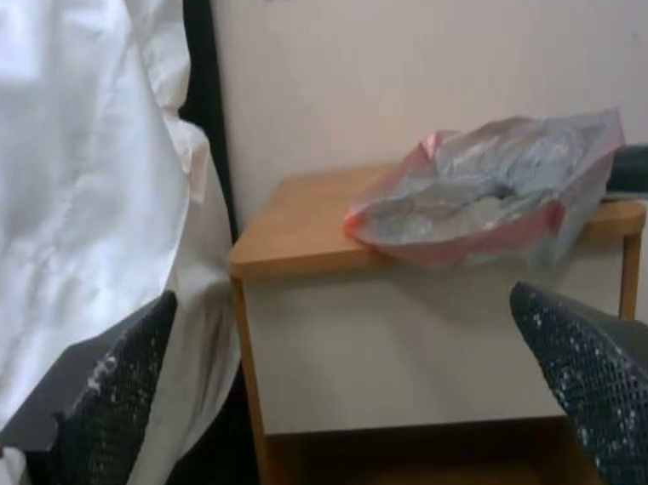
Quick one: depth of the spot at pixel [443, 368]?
Maybe 44.7cm.
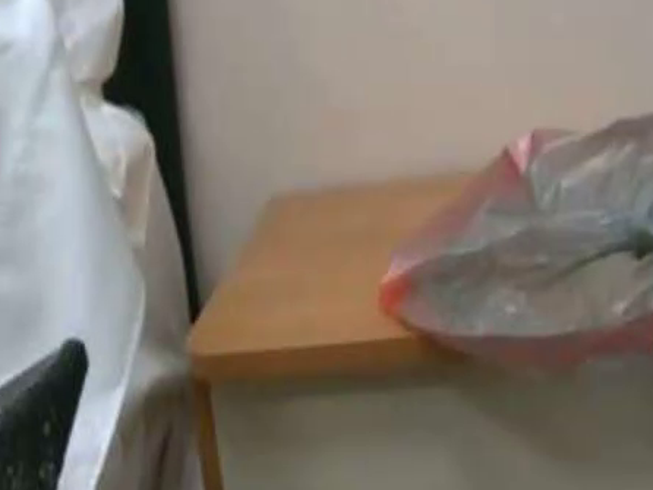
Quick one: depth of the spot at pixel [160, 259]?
Maybe 61.7cm.
